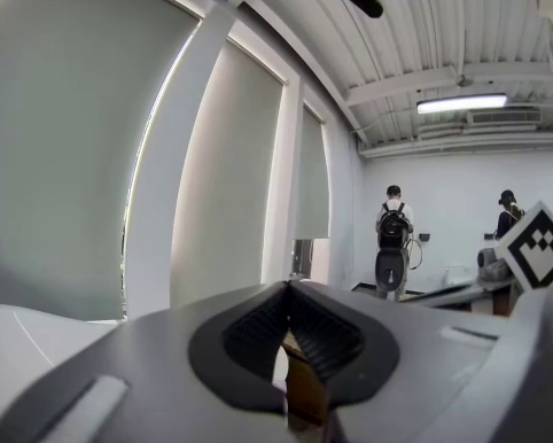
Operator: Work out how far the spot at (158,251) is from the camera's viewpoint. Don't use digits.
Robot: Seventy-one centimetres
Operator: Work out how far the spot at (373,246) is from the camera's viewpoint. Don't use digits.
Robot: Two hundred seventy-nine centimetres
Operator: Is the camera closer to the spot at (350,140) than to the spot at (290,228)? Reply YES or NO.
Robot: NO
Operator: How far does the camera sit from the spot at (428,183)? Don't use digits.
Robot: Two hundred nineteen centimetres
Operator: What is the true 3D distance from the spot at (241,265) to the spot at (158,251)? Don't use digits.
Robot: Sixty-four centimetres
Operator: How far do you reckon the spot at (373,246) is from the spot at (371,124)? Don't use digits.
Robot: Two hundred two centimetres
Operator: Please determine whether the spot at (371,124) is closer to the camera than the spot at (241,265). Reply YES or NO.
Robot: NO
